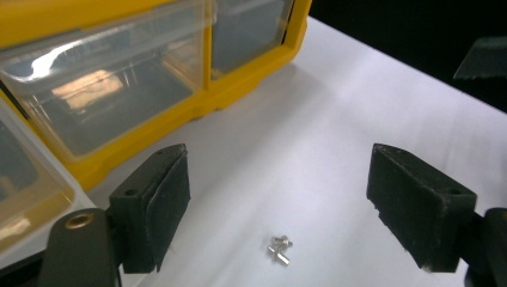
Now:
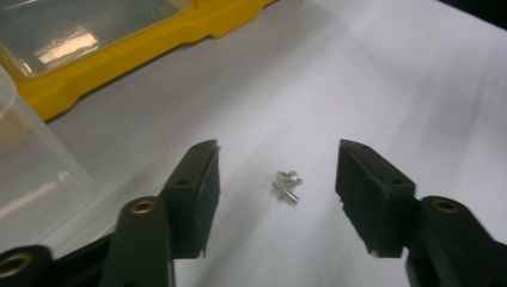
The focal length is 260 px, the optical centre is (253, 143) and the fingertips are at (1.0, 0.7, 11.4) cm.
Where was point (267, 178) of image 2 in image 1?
[262, 241]
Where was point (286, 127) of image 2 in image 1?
[279, 193]
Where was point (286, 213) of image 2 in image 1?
[279, 273]
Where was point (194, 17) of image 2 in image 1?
[203, 97]
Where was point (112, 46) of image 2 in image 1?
[137, 128]
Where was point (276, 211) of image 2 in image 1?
[270, 271]
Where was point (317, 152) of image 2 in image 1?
[306, 216]
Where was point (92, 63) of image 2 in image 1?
[121, 146]
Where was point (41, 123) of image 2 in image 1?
[82, 194]
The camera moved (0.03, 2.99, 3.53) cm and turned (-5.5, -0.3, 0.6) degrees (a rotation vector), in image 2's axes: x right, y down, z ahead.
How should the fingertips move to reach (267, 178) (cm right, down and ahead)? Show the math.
Same point in image 1: (262, 241)
Lens distortion: small
With the camera's turn undone = (262, 241) rotated by (5.5, 0.3, -0.6) degrees = (264, 213)
Disparity in y = 213 - 178 = 35 px
Pixels from centre = 213 - 143 = 70 px
Depth = (focal length * move down - pixels from centre * move ahead) / disparity = (260 * 2.99 - 70 * 3.53) / 35 = (777.4 - 247.1) / 35 = 530.3 / 35 = 15.2 cm
Right of the camera = (x - centre x) * depth / focal length = (267 - 253) * 15.2 / 260 = 0.8 cm
Down from the camera = (y - centre y) * depth / focal length = (178 - 143) * 15.2 / 260 = 2.0 cm
From the fingertips = (right, down, depth) - fingertips = (0.8, 2.0, 15.2) - (1.0, 0.7, 11.4) = (-0.2, 1.3, 3.8) cm
If I closed now, would that point be between the fingertips? no
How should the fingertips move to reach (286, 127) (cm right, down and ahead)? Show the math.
Same point in image 1: (279, 193)
Lens distortion: small
With the camera's turn undone = (279, 193) rotated by (5.5, 0.3, -0.6) degrees = (280, 167)
Disparity in y = 167 - 127 = 40 px
Pixels from centre = 167 - 143 = 24 px
Depth = (focal length * move down - pixels from centre * move ahead) / disparity = (260 * 2.99 - 24 * 3.53) / 40 = (777.4 - 84.72) / 40 = 692.68 / 40 = 17.3 cm
Right of the camera = (x - centre x) * depth / focal length = (286 - 253) * 17.3 / 260 = 2.2 cm
Down from the camera = (y - centre y) * depth / focal length = (127 - 143) * 17.3 / 260 = -1.1 cm
From the fingertips = (right, down, depth) - fingertips = (2.2, -1.1, 17.3) - (1.0, 0.7, 11.4) = (1.2, -1.8, 5.9) cm
If I closed now, would that point be between the fingertips? no
